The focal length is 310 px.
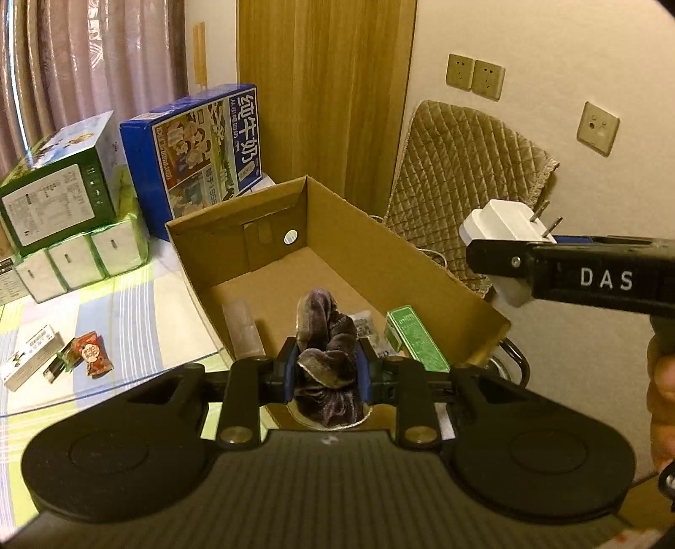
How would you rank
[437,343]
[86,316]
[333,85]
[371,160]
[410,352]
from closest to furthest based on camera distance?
[410,352], [437,343], [86,316], [333,85], [371,160]

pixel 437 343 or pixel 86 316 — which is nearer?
pixel 437 343

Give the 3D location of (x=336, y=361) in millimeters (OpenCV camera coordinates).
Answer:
(3, 40, 131)

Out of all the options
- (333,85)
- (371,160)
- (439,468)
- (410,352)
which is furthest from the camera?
(371,160)

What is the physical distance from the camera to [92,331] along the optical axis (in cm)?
34.8

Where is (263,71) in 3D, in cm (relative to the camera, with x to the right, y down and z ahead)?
(-14.5, -43.4, 58.8)

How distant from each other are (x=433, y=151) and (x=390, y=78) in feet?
0.83

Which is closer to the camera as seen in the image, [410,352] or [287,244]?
[410,352]

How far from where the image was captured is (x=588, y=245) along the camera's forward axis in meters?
0.09

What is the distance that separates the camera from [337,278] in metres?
0.47

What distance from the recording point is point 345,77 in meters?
0.70

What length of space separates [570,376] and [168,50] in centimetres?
185.0

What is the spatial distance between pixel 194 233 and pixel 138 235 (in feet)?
0.50

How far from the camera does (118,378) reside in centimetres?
32.1

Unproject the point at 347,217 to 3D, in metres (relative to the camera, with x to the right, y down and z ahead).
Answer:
(0.024, -0.065, 0.405)

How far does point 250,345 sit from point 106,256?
0.32m

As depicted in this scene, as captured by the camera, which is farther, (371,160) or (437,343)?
(371,160)

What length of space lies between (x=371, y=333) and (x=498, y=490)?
0.34m

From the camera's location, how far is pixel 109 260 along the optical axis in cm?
43.0

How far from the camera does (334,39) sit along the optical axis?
61.5cm

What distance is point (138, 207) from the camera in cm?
46.6

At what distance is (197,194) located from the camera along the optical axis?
520mm

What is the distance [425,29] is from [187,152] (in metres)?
0.72
